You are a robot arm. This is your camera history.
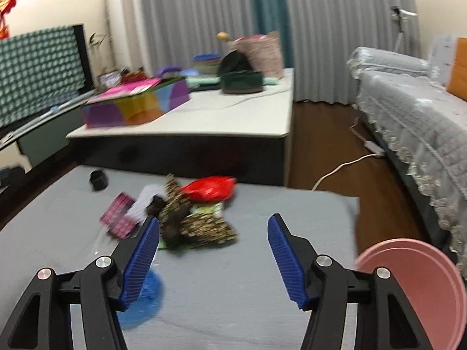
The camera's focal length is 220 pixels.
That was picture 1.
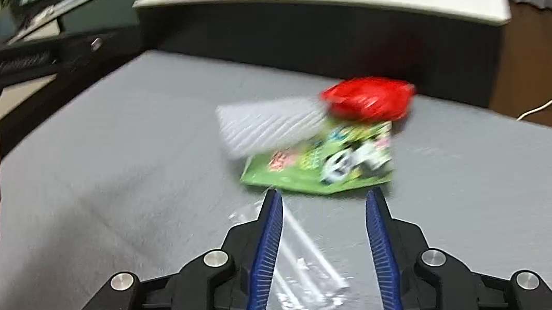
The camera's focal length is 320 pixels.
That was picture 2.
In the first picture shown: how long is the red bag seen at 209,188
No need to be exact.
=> It comes to about 9 centimetres.
